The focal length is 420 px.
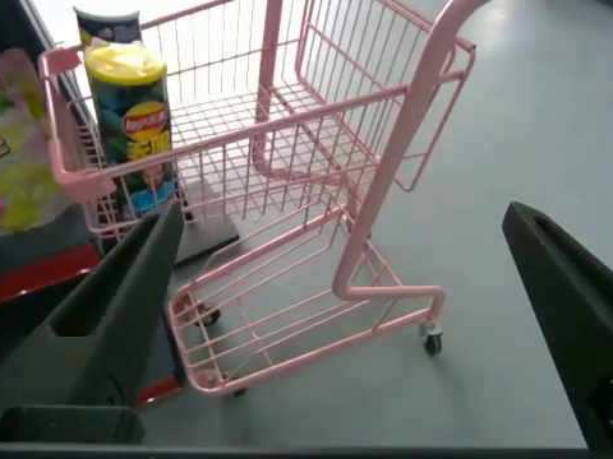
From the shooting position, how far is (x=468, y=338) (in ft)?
3.533

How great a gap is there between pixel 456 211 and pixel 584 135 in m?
0.700

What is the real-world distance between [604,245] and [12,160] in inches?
59.21

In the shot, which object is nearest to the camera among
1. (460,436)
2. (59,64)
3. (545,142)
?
(59,64)

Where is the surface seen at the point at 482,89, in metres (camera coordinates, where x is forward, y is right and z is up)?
(1.785, 0.752, 0.600)

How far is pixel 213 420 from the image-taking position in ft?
3.102

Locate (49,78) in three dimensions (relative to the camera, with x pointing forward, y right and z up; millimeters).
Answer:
(533, -328, 193)

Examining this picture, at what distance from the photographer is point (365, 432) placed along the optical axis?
93.1cm

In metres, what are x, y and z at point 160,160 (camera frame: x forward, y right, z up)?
(0.417, -0.146, 0.069)

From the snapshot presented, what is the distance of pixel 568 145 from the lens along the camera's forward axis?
1.562 m

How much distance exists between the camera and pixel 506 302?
1.142m

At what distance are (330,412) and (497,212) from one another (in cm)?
83.9

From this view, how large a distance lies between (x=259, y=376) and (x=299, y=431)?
0.166 m

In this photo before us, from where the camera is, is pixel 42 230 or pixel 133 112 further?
pixel 42 230

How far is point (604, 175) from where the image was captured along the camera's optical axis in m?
1.467

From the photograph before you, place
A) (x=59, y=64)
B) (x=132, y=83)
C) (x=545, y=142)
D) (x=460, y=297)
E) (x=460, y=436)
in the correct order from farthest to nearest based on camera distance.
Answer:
(x=545, y=142) → (x=460, y=297) → (x=460, y=436) → (x=59, y=64) → (x=132, y=83)

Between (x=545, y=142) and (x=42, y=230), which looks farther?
(x=545, y=142)

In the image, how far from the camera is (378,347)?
106.1 centimetres

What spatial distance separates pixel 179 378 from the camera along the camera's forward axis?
3.025 ft

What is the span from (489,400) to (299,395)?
1.460ft

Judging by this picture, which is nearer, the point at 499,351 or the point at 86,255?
the point at 86,255

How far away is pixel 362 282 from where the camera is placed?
1.179 metres

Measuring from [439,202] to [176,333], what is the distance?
0.912m
